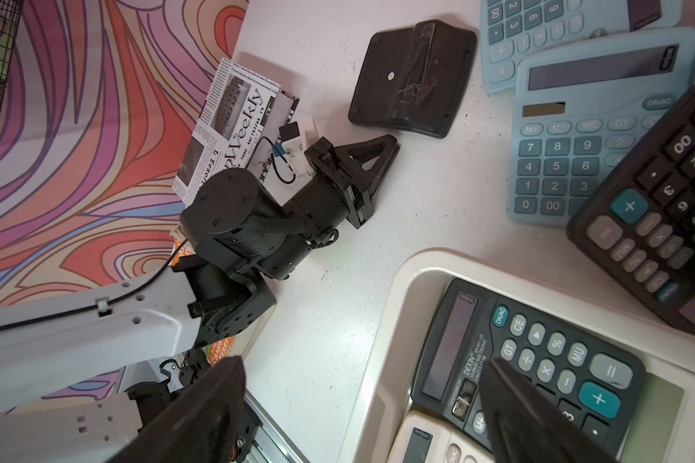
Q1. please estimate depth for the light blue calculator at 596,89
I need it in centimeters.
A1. Roughly 23.8 centimetres.

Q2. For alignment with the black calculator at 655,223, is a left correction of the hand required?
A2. No.

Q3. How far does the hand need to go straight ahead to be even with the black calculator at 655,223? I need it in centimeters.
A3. Roughly 10.3 centimetres.

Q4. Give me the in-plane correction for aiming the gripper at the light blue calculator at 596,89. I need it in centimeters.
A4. Right: 19.8 centimetres, then up: 7.6 centimetres.

